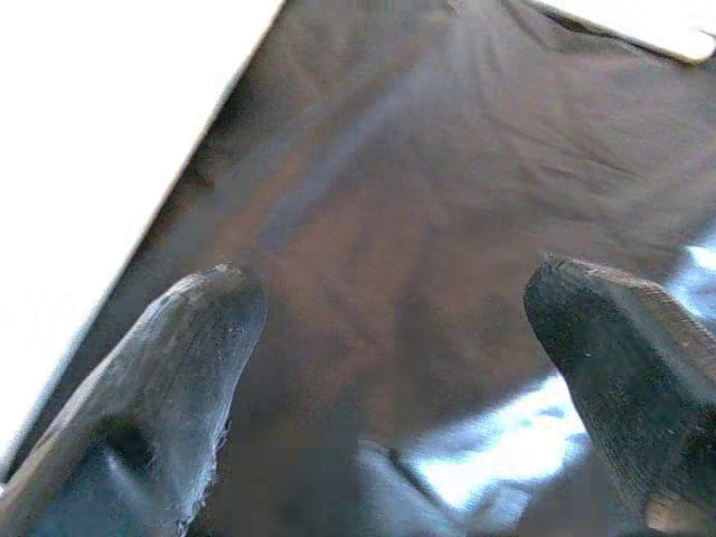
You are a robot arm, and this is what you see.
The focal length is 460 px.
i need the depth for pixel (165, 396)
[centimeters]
I'd say 6.1 cm.
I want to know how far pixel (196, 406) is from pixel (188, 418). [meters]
The distance is about 0.002 m.
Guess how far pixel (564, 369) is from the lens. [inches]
It's roughly 3.5 in from the lens.
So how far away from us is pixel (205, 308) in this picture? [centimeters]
Estimated at 7.4 cm.
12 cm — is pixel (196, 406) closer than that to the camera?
Yes
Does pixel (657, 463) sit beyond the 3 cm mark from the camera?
Yes
